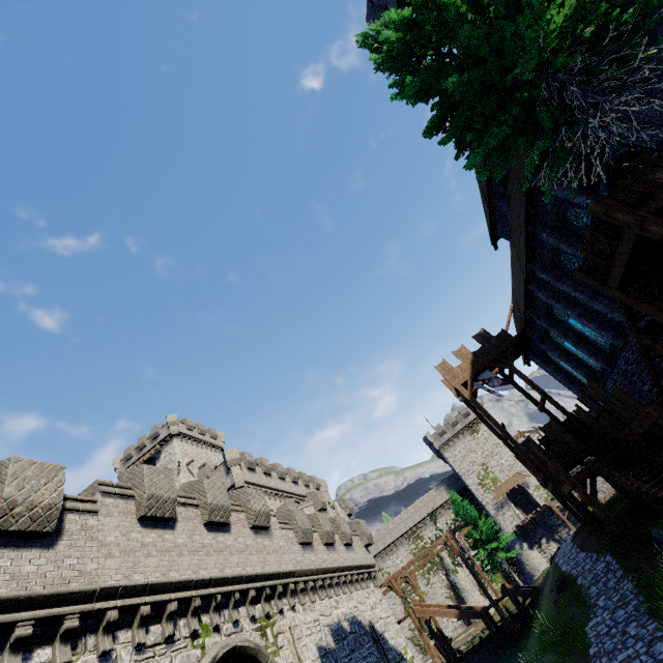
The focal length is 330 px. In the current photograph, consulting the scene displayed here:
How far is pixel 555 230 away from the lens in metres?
16.2

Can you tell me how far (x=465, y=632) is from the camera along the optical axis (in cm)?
4269

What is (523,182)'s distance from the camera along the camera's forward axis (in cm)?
1551

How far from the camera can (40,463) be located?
9.05 metres

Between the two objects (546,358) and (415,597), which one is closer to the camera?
(546,358)

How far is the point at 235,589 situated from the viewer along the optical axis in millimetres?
12492

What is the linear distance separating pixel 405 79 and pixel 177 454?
48083 millimetres

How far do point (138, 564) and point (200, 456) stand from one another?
4220cm

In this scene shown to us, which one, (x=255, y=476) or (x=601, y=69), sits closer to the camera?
(x=601, y=69)

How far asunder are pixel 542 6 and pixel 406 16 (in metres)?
4.55

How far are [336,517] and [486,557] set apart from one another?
65.2 feet

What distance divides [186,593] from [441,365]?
22118 millimetres

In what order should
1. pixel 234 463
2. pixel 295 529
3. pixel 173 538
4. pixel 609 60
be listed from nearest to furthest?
pixel 609 60
pixel 173 538
pixel 295 529
pixel 234 463

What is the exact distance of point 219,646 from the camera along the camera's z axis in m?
10.7

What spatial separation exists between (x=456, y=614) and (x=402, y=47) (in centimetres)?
3682

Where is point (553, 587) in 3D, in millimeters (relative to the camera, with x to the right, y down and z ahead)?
(11982, 13825, 17875)

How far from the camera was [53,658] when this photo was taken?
293 inches

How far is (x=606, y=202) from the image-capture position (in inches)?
367

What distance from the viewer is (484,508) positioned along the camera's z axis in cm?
4931

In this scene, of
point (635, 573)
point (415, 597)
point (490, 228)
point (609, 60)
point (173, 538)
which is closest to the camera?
point (609, 60)

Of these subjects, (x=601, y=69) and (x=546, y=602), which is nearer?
(x=601, y=69)

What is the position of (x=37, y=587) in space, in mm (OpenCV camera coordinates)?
(-6800, 5937, 7676)

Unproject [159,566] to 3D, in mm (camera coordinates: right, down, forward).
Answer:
(-5447, 7410, 10469)
